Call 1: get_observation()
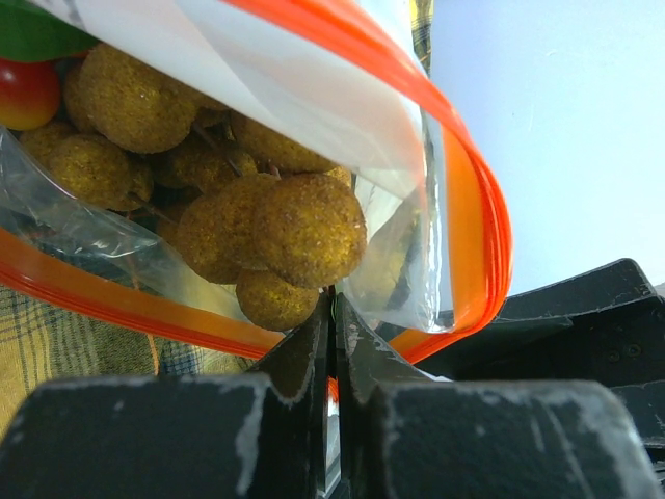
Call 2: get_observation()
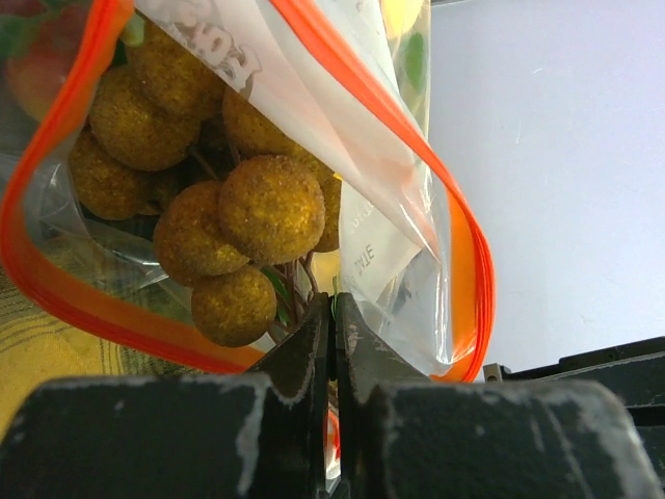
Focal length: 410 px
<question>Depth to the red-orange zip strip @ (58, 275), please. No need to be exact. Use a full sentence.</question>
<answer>The estimated depth of the red-orange zip strip @ (58, 275) from the camera is 133 millimeters.</answer>
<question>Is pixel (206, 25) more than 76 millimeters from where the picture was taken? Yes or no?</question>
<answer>yes</answer>
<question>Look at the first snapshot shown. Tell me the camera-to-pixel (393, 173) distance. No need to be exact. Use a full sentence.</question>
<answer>From where the picture was taken, pixel (393, 173) is about 120 millimeters away.</answer>
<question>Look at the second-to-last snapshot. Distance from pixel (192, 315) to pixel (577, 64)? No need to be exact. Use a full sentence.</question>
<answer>Pixel (577, 64) and pixel (192, 315) are 734 millimeters apart.</answer>
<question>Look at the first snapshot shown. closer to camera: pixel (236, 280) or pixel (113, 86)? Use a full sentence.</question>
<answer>Of pixel (236, 280) and pixel (113, 86), the shallower in depth is pixel (113, 86).</answer>
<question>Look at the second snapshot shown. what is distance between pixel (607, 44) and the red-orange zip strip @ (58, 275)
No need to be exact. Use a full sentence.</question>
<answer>The 3D distance between pixel (607, 44) and the red-orange zip strip @ (58, 275) comes to 842 millimeters.</answer>
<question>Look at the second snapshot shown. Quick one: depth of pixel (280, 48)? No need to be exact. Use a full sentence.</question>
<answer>The distance from the camera to pixel (280, 48) is 98 millimeters.</answer>
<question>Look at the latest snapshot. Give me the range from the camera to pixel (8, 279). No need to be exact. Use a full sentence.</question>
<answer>Seen from the camera, pixel (8, 279) lies at a depth of 121 millimeters.</answer>
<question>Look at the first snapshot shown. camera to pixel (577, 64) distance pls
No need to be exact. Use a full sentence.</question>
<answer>The range from the camera to pixel (577, 64) is 649 millimeters.</answer>
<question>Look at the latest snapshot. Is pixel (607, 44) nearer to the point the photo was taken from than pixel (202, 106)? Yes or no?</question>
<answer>no</answer>
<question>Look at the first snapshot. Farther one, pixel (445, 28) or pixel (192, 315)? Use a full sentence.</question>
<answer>Looking at pixel (445, 28) and pixel (192, 315), the one further back is pixel (445, 28).</answer>
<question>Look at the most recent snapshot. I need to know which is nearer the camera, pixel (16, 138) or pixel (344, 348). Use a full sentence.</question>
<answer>Of pixel (16, 138) and pixel (344, 348), nearest the camera position is pixel (344, 348).</answer>
